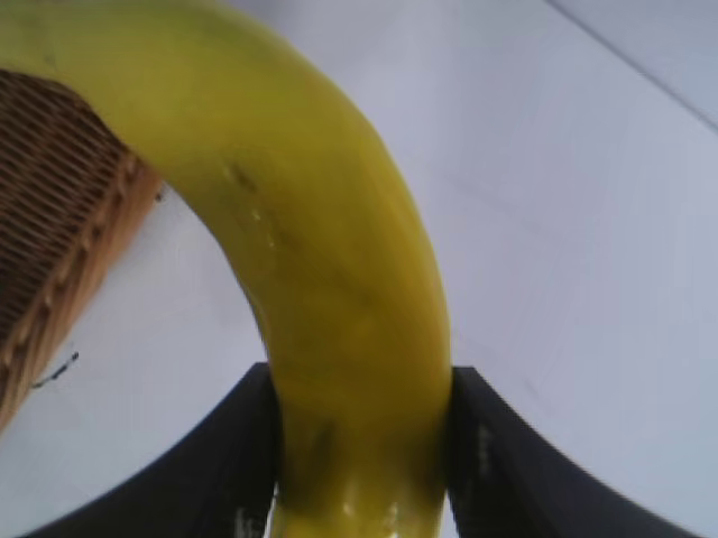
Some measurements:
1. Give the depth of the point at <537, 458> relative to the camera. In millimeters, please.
84 millimeters
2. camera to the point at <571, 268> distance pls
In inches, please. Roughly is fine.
13 inches
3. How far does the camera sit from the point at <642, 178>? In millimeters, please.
344 millimeters
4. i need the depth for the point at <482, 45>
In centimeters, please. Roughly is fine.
33 centimeters
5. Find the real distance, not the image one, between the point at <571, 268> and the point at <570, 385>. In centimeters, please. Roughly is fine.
7 centimeters
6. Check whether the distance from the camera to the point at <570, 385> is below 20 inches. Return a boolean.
True
